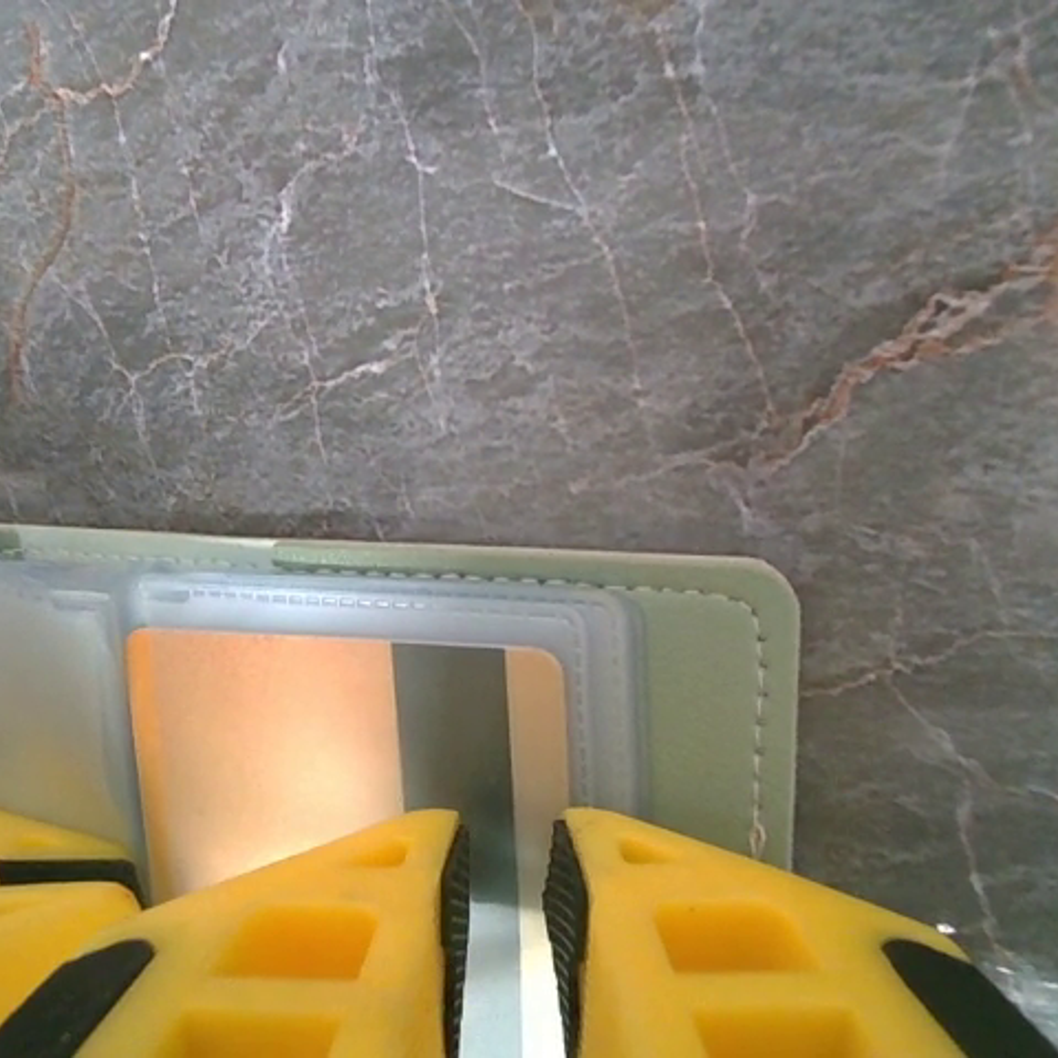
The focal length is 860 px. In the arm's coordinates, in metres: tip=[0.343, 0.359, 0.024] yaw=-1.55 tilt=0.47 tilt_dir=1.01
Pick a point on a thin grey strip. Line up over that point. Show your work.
Thin grey strip: pixel (481, 739)
Spot straight below the gripper: (514, 845)
Gap right in the image ≈ -0.005 m
Gap up in the image ≈ 0.012 m
Image right, in the arm's axes = (cos(yaw), sin(yaw)) = (cos(-1.55), sin(-1.55)) = (0.021, -1.000)
Image up, in the arm's axes = (-sin(yaw), cos(yaw)) = (1.000, 0.021)
Move = gap right * image right + gap up * image up = -0.005 * (0.021, -1.000) + 0.012 * (1.000, 0.021) = (0.012, 0.005) m
New position = tip + move = (0.343, 0.359) + (0.012, 0.005) = (0.355, 0.364) m
Distance to move = sqrt(0.012^2 + 0.005^2) = 0.013 m
Lined up to begin with (within 0.02 m)? 0.013 < 0.02, so yes
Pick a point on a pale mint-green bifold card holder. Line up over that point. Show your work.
Pale mint-green bifold card holder: pixel (702, 662)
Spot straight below the gripper: (514, 845)
Gap right in the image ≈ 0.017 m
Gap up in the image ≈ 0.023 m
Image right, in the arm's axes = (cos(yaw), sin(yaw)) = (cos(-1.55), sin(-1.55)) = (0.021, -1.000)
Image up, in the arm's axes = (-sin(yaw), cos(yaw)) = (1.000, 0.021)
Move = gap right * image right + gap up * image up = 0.017 * (0.021, -1.000) + 0.023 * (1.000, 0.021) = (0.023, -0.017) m
New position = tip + move = (0.343, 0.359) + (0.023, -0.017) = (0.366, 0.342) m
Distance to move = sqrt(0.023^2 + (-0.017)^2) = 0.029 m
Lined up to begin with (within 0.02 m)? 0.029 >= 0.02, so no
